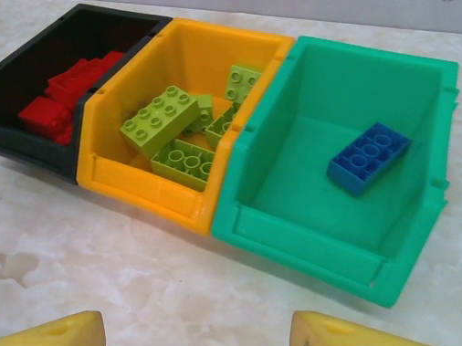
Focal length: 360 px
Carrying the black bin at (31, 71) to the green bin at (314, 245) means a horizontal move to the right in the frame.
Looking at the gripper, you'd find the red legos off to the left in this shot.
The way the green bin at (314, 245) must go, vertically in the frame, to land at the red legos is up.
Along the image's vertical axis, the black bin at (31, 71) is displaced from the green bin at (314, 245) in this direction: up.
